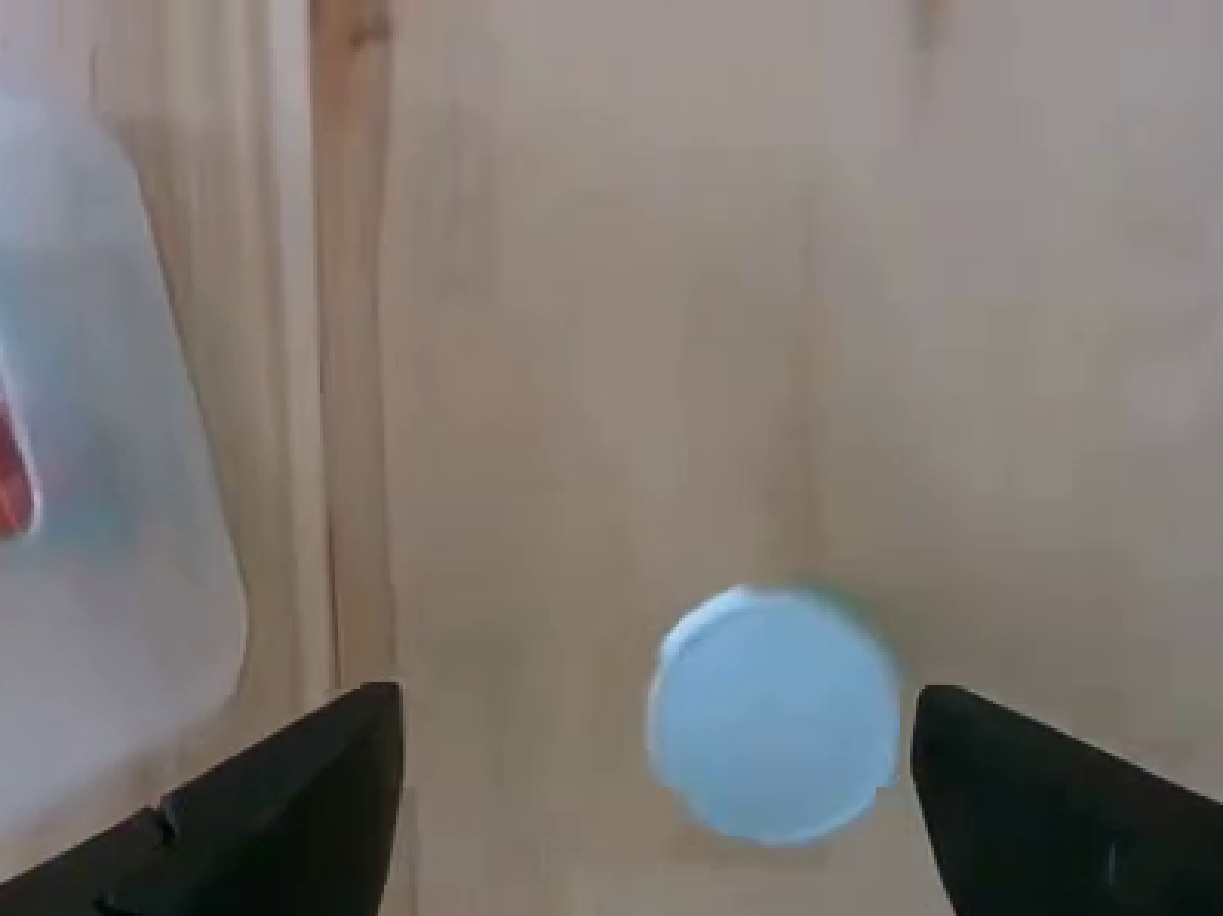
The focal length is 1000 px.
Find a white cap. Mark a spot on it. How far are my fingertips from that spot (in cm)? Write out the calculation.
Where the fingertips would meet: pixel (680, 735), depth ≈ 11.0 cm
White cap: pixel (775, 693), depth ≈ 10.4 cm
Ahead = object depth − fingertip depth = 10.4 − 11.0 = -0.6 cm
Right of the fingertips ≈ 1.0 cm
Down from the fingertips ≈ -0.5 cm
Straight-line distance = √(ahead² + right² + down²) = √((-0.6)² + 1.0² + (-0.5)²) = 1.3 cm
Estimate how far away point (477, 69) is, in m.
0.172
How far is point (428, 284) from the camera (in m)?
0.176
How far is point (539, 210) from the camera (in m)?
0.171
